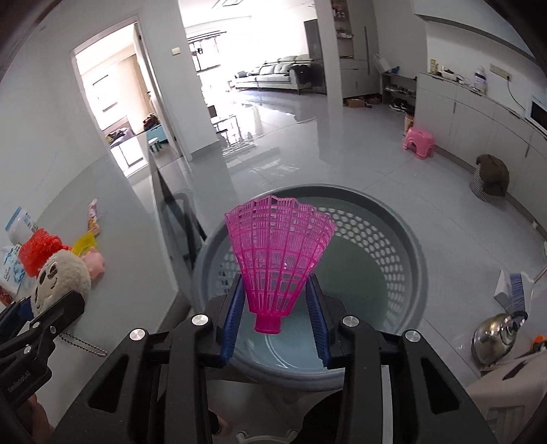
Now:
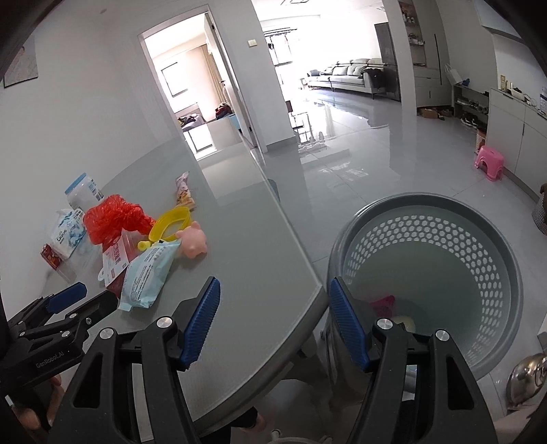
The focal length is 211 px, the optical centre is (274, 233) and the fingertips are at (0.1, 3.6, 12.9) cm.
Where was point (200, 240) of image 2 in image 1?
[98, 263]
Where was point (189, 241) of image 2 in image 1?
[89, 265]
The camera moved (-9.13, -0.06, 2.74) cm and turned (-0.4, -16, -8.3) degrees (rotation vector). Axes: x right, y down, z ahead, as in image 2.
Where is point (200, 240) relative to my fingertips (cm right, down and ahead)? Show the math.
Same point in image 1: (98, 263)
Lens distortion: too large to triangulate
Estimated depth ≈ 24.3 cm
Right of the camera ≈ -8.9 cm
Down from the camera ≈ 0.9 cm
From the fingertips = (right, down, depth) − fingertips = (-8.9, 0.9, 24.3) − (0.1, 3.6, 12.9) = (-9.0, -2.7, 11.4) cm
Would closing now pinch that exact spot? no
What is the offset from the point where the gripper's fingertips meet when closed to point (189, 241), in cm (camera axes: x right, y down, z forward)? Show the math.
Same point in image 1: (89, 265)
Lens distortion: too large to triangulate
Estimated depth ≈ 23.8 cm
Right of the camera ≈ -10.2 cm
Down from the camera ≈ 1.0 cm
From the fingertips = (right, down, depth) − fingertips = (-10.2, 1.0, 23.8) − (0.1, 3.6, 12.9) = (-10.3, -2.6, 10.9) cm
Would closing now pinch that exact spot? no
